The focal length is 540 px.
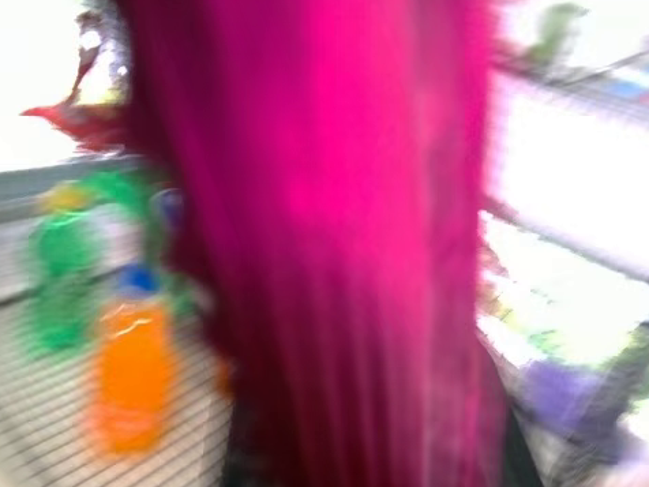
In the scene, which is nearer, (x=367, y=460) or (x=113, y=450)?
(x=367, y=460)

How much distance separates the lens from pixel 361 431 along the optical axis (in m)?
0.062

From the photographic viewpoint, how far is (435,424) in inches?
2.47

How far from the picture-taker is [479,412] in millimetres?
66

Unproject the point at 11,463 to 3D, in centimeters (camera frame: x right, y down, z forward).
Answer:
(-24.1, 16.9, 39.9)

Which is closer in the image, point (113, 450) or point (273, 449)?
point (273, 449)

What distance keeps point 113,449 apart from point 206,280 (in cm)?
42.8

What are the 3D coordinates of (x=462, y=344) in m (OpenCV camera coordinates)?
(0.016, 0.011, 0.063)

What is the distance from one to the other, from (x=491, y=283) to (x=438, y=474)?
2.3 cm

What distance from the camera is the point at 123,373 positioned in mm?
400

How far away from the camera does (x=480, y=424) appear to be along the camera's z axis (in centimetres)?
6.6

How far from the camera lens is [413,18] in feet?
0.183

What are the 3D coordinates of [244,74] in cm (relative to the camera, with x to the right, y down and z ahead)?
(-0.8, -1.7, 5.4)

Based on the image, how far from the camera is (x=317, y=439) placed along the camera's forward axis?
6.2 cm

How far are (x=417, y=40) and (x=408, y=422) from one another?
42mm

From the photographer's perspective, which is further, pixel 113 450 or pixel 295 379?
pixel 113 450

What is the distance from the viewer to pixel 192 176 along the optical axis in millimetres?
58

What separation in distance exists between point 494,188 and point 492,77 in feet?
0.041

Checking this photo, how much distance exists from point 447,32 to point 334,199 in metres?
0.022

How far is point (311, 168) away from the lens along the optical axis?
56 millimetres
